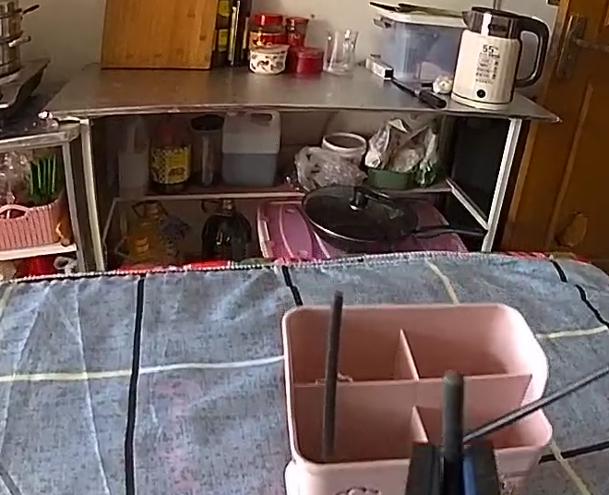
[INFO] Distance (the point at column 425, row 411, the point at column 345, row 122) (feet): 4.8
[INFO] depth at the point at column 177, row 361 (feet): 1.6
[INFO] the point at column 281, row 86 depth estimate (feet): 4.4
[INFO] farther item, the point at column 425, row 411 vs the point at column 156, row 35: point at column 156, row 35
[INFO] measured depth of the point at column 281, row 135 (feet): 5.4
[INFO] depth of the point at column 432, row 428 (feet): 1.1
